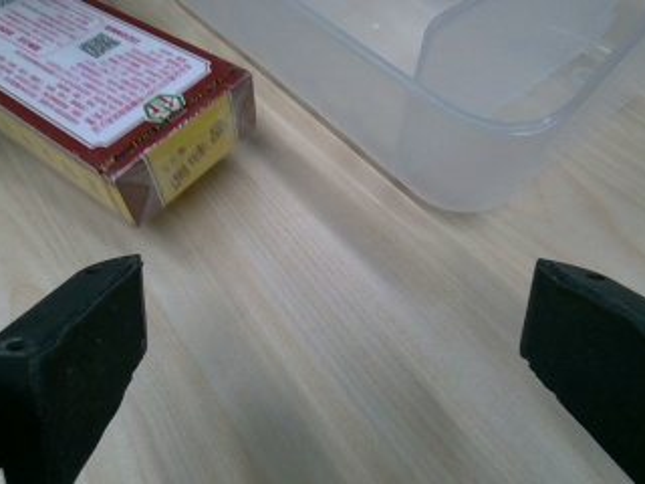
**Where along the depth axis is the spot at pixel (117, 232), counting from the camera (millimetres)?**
That's 152 millimetres.

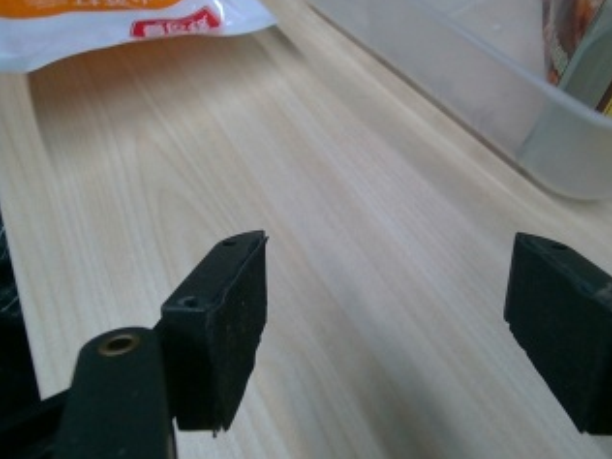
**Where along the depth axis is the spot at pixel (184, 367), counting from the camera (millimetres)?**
That's 72 millimetres.

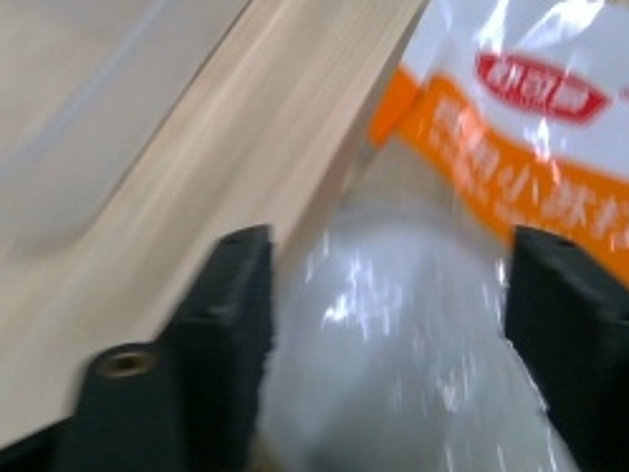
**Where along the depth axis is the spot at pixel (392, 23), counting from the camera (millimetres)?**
That's 211 millimetres.

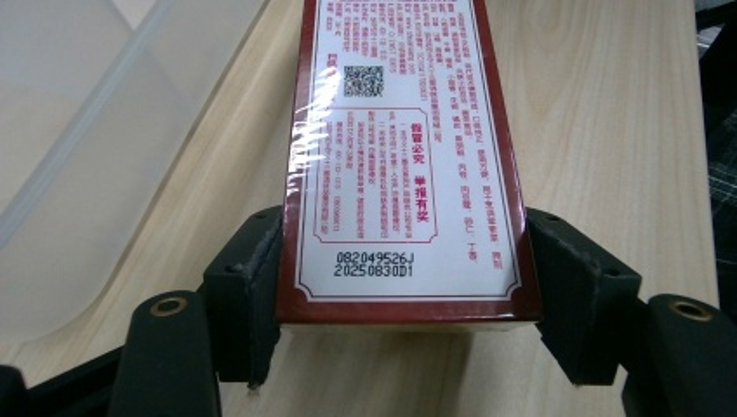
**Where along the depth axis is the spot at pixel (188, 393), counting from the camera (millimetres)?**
That's 45 millimetres.

